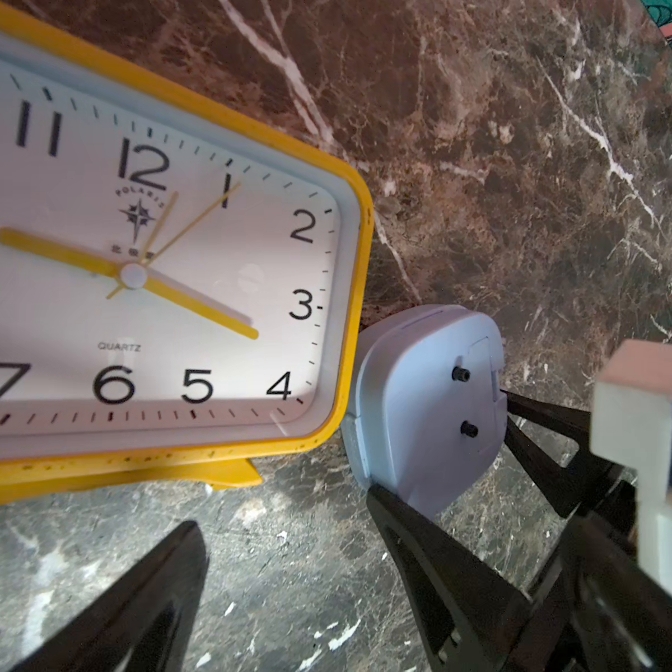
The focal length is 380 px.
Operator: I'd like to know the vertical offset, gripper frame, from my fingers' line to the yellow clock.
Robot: up 5.9 centimeters
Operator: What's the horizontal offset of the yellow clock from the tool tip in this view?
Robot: left 7.4 centimeters
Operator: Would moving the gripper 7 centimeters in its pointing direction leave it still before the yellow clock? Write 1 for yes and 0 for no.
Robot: 0
